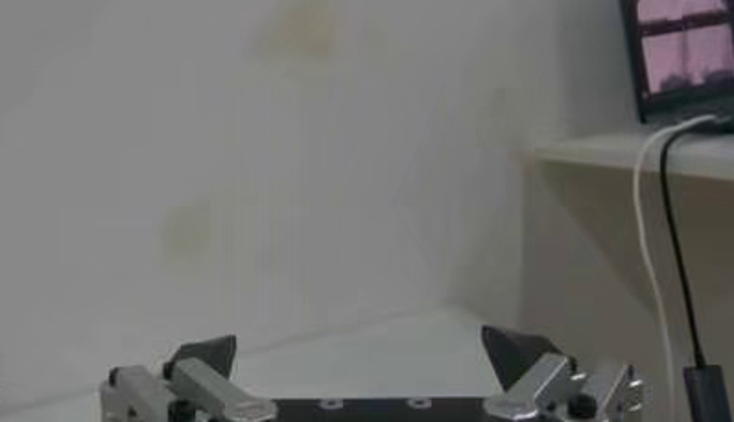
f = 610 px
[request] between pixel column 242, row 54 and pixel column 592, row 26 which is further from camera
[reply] pixel column 592, row 26
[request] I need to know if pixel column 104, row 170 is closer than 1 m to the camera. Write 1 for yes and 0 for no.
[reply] 1
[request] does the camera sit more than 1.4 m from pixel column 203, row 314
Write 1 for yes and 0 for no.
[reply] 0
